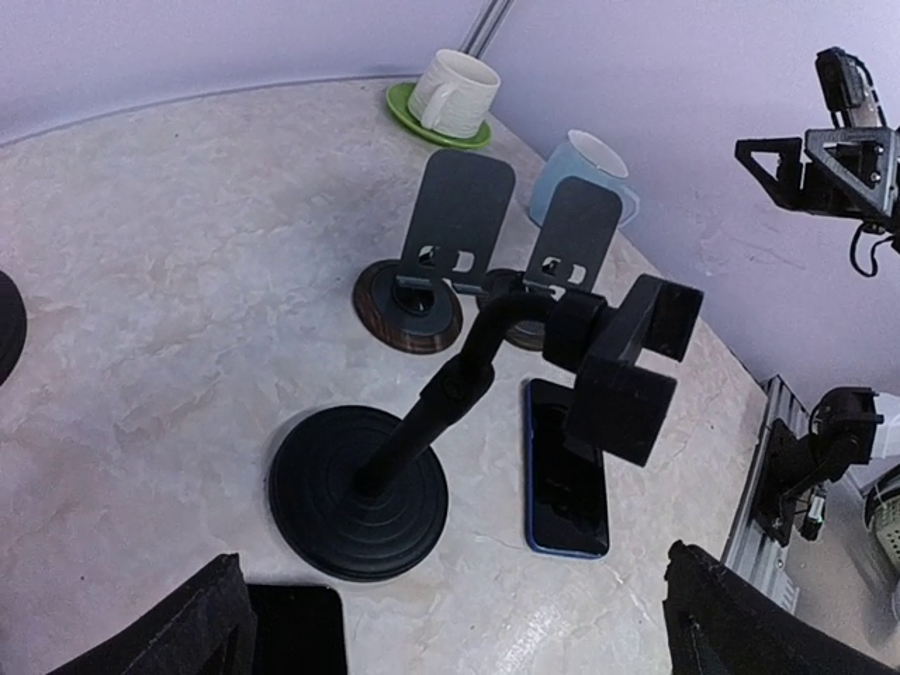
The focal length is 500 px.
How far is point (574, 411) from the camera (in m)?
0.123
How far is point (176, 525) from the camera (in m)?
0.233
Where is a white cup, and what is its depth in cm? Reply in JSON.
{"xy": [452, 99], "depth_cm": 55.3}
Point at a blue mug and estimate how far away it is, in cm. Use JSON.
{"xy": [585, 158], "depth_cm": 48.2}
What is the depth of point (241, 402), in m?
0.294
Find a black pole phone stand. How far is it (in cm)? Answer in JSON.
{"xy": [404, 301], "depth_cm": 38.7}
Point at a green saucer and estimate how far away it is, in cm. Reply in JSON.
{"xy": [398, 94], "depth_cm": 59.6}
